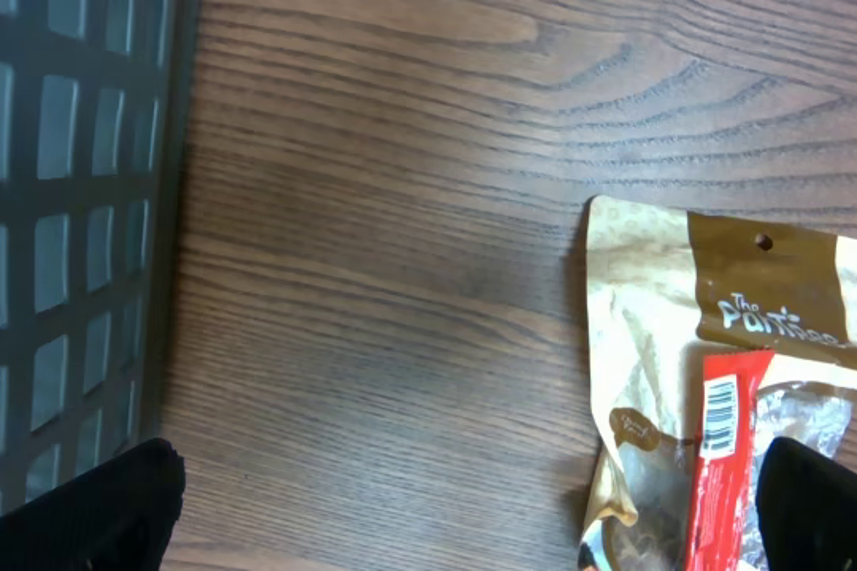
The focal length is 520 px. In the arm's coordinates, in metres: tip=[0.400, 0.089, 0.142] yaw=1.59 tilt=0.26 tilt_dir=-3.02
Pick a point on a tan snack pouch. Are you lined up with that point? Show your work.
Tan snack pouch: at (708, 284)
Where the gripper would land: (465, 296)
Error right in the image ≈ 0.101 m
Error up in the image ≈ 0.012 m
Image right, in the arm's axes = (cos(yaw), sin(yaw)) = (cos(1.59), sin(1.59)) = (-0.019, 1.000)
Image up, in the arm's axes = (-sin(yaw), cos(yaw)) = (-1.000, -0.019)
Move = error right * image right + error up * image up = 0.101 * (-0.019, 1.000) + 0.012 * (-1.000, -0.019) = (-0.014, 0.101) m
Target = tip + move = (0.400, 0.089) + (-0.014, 0.101) = (0.386, 0.190) m
Distance to move = sqrt((-0.014)^2 + 0.101^2) = 0.102 m
Lined up (within 0.02 m)? 0.102 >= 0.02, so no
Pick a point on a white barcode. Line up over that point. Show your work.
White barcode: at (719, 389)
Where the gripper would land: (465, 296)
Error right in the image ≈ 0.103 m
Error up in the image ≈ -0.027 m
Image right, in the arm's axes = (cos(yaw), sin(yaw)) = (cos(1.59), sin(1.59)) = (-0.019, 1.000)
Image up, in the arm's axes = (-sin(yaw), cos(yaw)) = (-1.000, -0.019)
Move = error right * image right + error up * image up = 0.103 * (-0.019, 1.000) + (-0.027) * (-1.000, -0.019) = (0.025, 0.104) m
Target = tip + move = (0.400, 0.089) + (0.025, 0.104) = (0.425, 0.193) m
Distance to move = sqrt(0.025^2 + 0.104^2) = 0.107 m
Lined up to begin with (within 0.02 m)? 0.107 >= 0.02, so no
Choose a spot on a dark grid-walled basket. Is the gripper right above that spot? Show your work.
Dark grid-walled basket: at (67, 65)
Where the gripper would land: (465, 296)
Error right in the image ≈ -0.104 m
Error up in the image ≈ 0.083 m
Image right, in the arm's axes = (cos(yaw), sin(yaw)) = (cos(1.59), sin(1.59)) = (-0.019, 1.000)
Image up, in the arm's axes = (-sin(yaw), cos(yaw)) = (-1.000, -0.019)
Move = error right * image right + error up * image up = -0.104 * (-0.019, 1.000) + 0.083 * (-1.000, -0.019) = (-0.081, -0.106) m
Target = tip + move = (0.400, 0.089) + (-0.081, -0.106) = (0.319, -0.017) m
Distance to move = sqrt((-0.081)^2 + (-0.106)^2) = 0.133 m
Lined up (within 0.02 m)? 0.133 >= 0.02, so no
